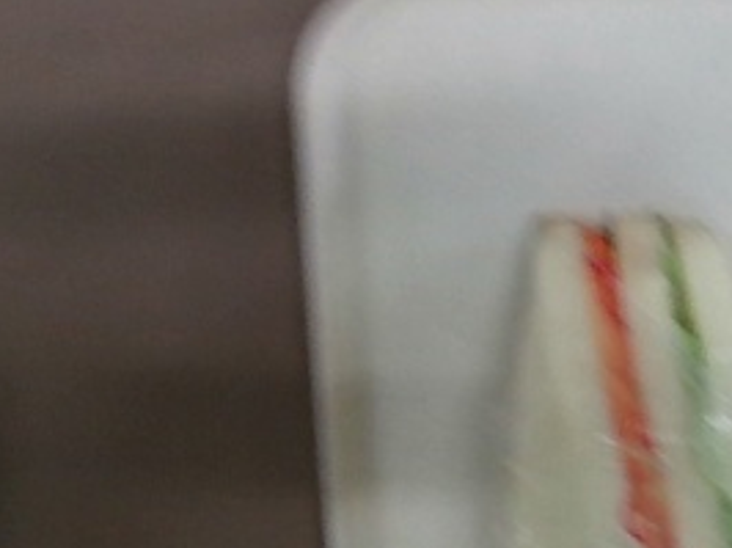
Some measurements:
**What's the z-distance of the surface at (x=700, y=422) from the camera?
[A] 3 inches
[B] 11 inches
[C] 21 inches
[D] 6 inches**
[B] 11 inches

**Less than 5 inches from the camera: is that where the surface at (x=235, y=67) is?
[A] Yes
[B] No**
[B] No

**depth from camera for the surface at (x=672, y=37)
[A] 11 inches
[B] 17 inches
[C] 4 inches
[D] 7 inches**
[A] 11 inches

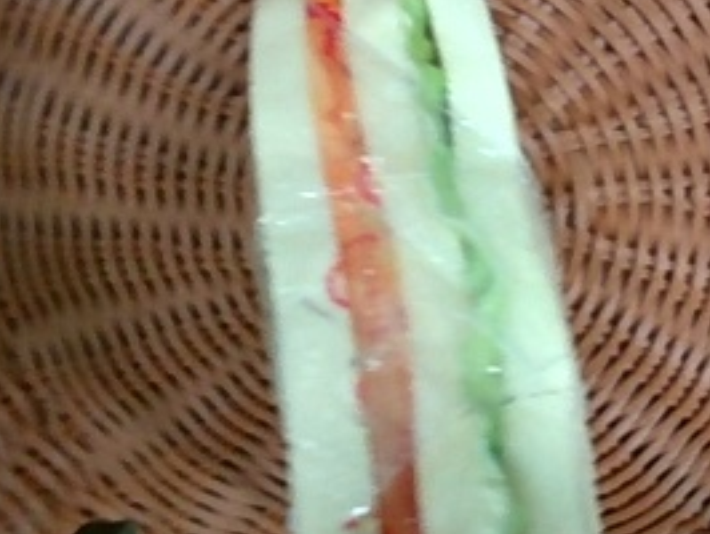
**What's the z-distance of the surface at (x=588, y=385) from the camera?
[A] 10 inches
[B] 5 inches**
[A] 10 inches

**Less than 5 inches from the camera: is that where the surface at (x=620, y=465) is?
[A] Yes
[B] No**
[B] No

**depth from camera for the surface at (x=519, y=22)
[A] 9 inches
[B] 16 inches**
[A] 9 inches

